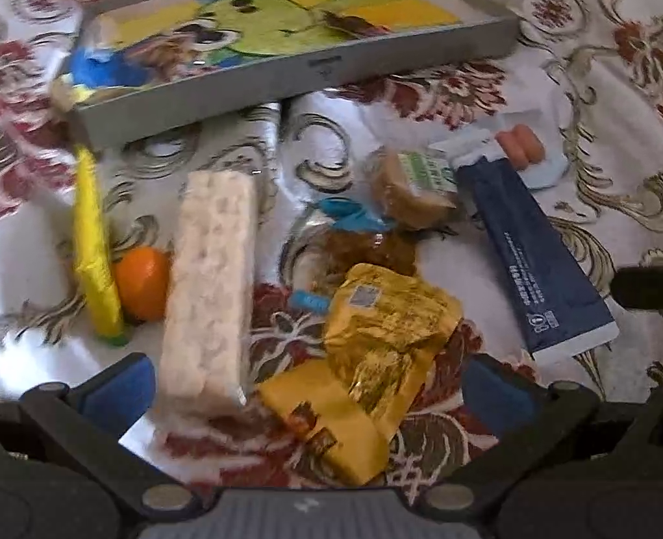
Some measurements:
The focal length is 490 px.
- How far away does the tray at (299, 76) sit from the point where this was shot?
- 12.1 in
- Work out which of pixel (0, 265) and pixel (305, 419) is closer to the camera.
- pixel (305, 419)
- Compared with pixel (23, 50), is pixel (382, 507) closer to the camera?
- yes
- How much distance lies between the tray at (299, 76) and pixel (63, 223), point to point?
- 7.2 in
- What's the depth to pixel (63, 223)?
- 10.1 in
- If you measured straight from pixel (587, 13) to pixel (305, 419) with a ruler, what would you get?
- 16.2 in
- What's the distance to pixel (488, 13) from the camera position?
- 14.8 in
